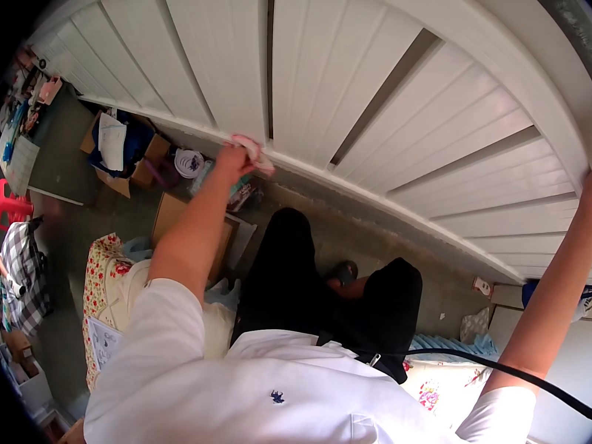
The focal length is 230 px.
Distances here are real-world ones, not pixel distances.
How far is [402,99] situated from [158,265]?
38.6 centimetres

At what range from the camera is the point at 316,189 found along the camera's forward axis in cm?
107.7

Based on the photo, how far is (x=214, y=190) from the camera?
15.90 inches

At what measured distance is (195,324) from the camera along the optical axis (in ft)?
0.73

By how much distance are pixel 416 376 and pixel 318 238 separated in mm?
777

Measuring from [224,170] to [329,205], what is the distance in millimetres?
709

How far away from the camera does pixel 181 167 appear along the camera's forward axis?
3.181 ft

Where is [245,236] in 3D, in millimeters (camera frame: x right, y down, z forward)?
(-226, 65, 996)

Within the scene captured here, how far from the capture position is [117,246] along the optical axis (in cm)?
60.0

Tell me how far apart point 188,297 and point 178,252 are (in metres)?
0.07

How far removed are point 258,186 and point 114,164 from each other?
0.70 meters

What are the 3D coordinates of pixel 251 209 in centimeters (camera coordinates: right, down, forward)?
(-20.4, -5.8, 102.0)

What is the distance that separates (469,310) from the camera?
3.753 feet

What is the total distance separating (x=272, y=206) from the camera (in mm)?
1093

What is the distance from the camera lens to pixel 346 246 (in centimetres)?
112.1

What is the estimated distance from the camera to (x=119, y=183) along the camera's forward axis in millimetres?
788

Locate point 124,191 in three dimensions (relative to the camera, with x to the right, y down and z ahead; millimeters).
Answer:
(-791, -137, 815)

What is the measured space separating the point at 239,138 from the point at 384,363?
24.82 inches
